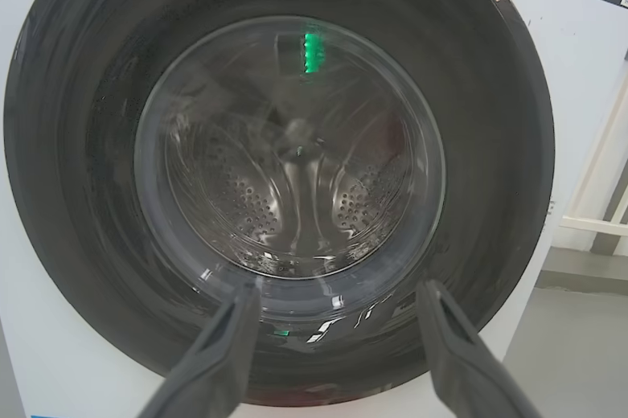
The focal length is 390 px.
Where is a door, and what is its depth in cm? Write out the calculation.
Pixel: (79, 184)
Endpoints: (9, 175), (548, 175)
Apparent size = 548 - 9 = 539 px
Physical size: about 48.4 cm
Depth = focal length * physical size / apparent size = 390 * 48.4 / 539 = 35.0 cm
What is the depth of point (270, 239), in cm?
46.1
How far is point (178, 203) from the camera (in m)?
0.422
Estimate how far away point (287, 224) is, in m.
0.455
